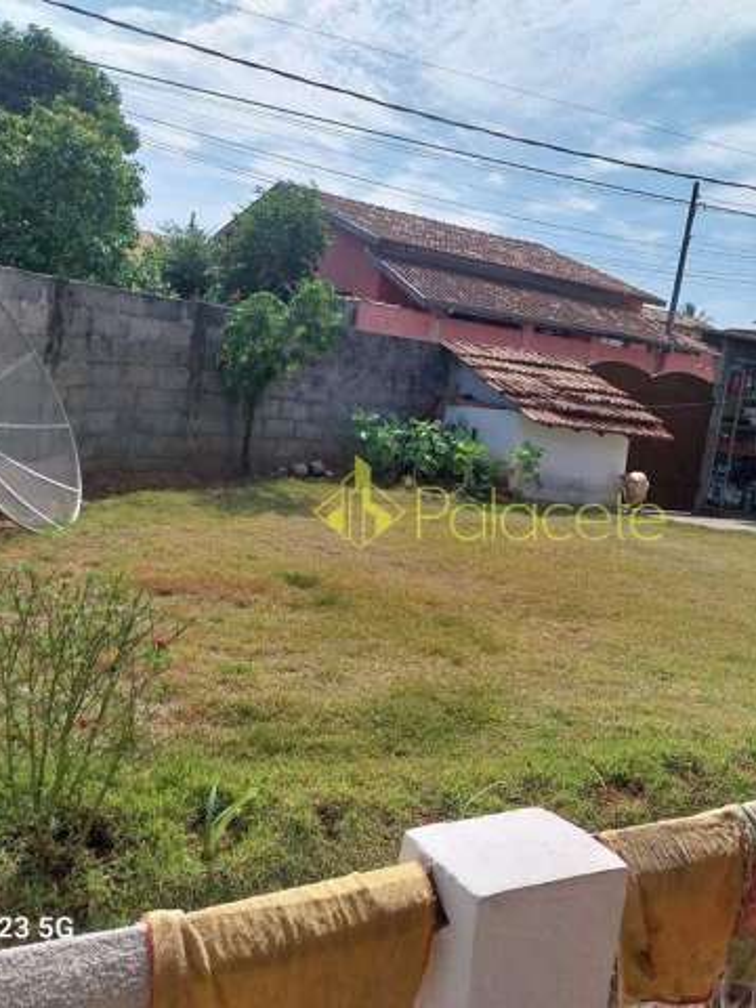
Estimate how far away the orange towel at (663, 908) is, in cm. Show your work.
Edges: (673, 817), (673, 1004)
Physical size ≈ 33.0 cm
Size in pixels = 1004 − 817 = 187 px
Focal length ≈ 960 px
Distance = focal length × physical size / size in pixels = 960 × 33.0 / 187 = 169.4 cm
